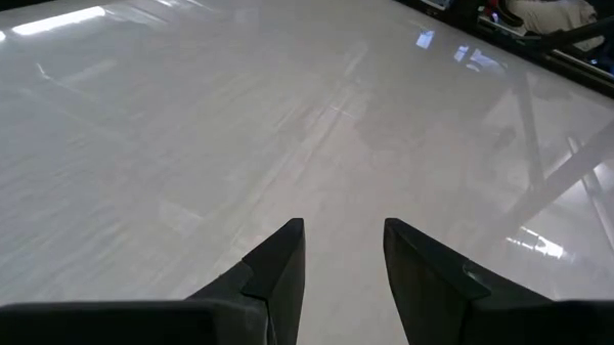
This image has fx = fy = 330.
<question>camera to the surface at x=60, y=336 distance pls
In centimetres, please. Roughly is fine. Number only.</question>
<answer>4</answer>
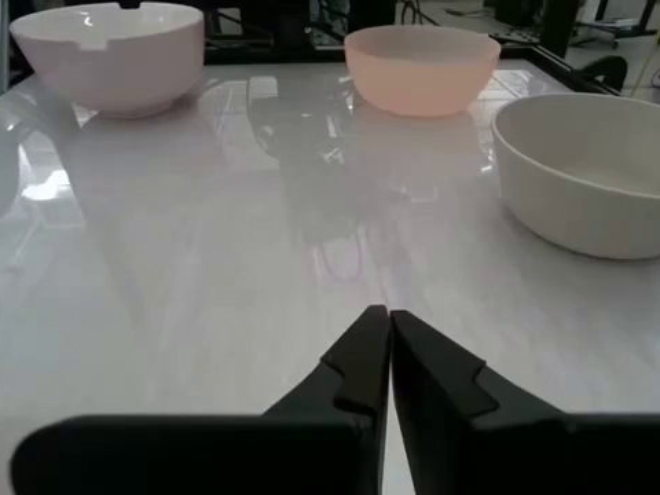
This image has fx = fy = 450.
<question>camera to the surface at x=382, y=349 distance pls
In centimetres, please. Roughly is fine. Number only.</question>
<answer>8</answer>
